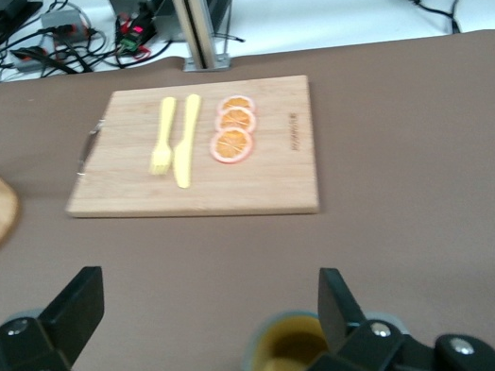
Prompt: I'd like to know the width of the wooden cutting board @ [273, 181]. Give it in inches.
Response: Around 12.8 in, I'd say.

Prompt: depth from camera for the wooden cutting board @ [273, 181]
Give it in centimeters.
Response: About 46.2 cm.

